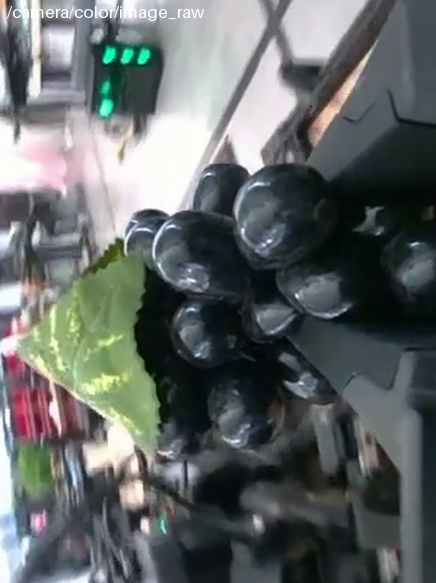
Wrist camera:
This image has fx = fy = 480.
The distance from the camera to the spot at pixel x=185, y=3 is two hundred seventy-five centimetres.
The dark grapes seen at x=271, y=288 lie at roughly nine centimetres from the camera.
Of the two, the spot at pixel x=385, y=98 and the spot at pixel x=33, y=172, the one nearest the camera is the spot at pixel x=385, y=98.
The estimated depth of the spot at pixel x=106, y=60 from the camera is three hundred twenty-four centimetres.
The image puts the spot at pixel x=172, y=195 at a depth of three hundred forty centimetres.
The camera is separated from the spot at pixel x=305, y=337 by nine centimetres.
